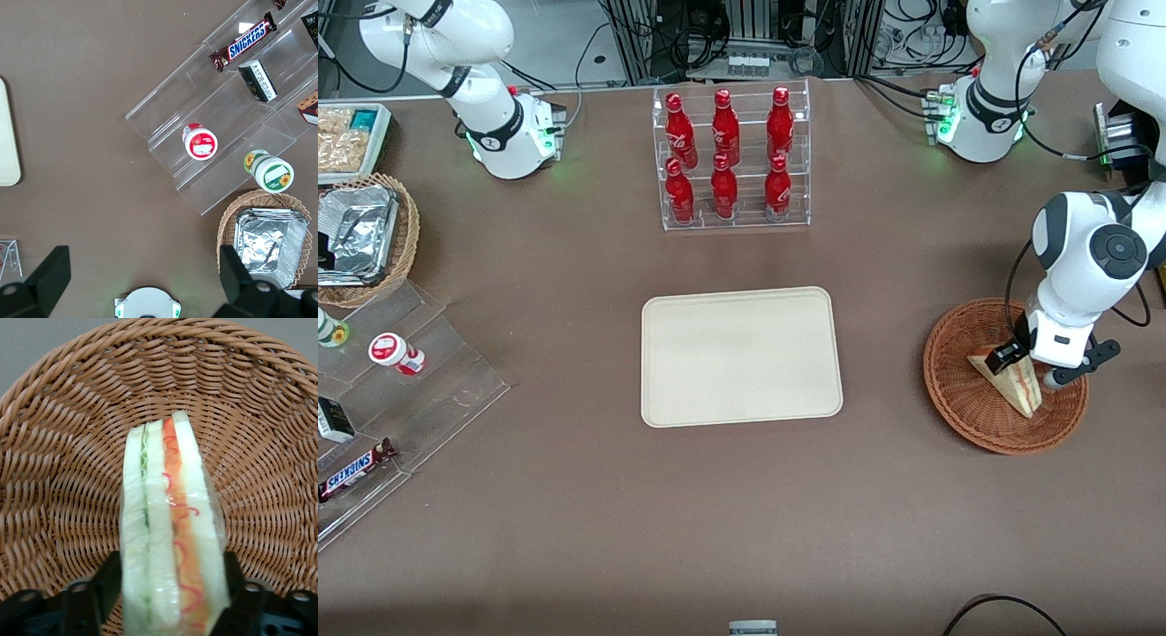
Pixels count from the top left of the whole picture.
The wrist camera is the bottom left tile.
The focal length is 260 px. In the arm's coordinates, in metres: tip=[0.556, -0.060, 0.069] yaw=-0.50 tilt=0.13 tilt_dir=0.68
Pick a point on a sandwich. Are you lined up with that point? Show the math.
Sandwich: pixel (170, 537)
Spot straight below the gripper: (174, 562)
Error right in the image ≈ -0.001 m
Error up in the image ≈ 0.027 m
Image right, in the arm's axes = (cos(yaw), sin(yaw)) = (cos(-0.50), sin(-0.50)) = (0.878, -0.479)
Image up, in the arm's axes = (-sin(yaw), cos(yaw)) = (0.479, 0.878)
Move = error right × image right + error up × image up = -0.001 × (0.878, -0.479) + 0.027 × (0.479, 0.878) = (0.012, 0.024) m
New position = tip + move = (0.556, -0.060) + (0.012, 0.024) = (0.568, -0.036) m
Distance to move = √(0.012² + 0.024²) = 0.027 m
Lined up (within 0.02 m)? 0.027 ≥ 0.02, so no
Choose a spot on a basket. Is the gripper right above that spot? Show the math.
Basket: pixel (292, 444)
Spot straight below the gripper: (174, 562)
Error right in the image ≈ 0.097 m
Error up in the image ≈ 0.078 m
Image right, in the arm's axes = (cos(yaw), sin(yaw)) = (cos(-0.50), sin(-0.50)) = (0.878, -0.479)
Image up, in the arm's axes = (-sin(yaw), cos(yaw)) = (0.479, 0.878)
Move = error right × image right + error up × image up = 0.097 × (0.878, -0.479) + 0.078 × (0.479, 0.878) = (0.123, 0.022) m
New position = tip + move = (0.556, -0.060) + (0.123, 0.022) = (0.679, -0.038) m
Distance to move = √(0.123² + 0.022²) = 0.125 m
Lined up (within 0.02 m)? 0.125 ≥ 0.02, so no
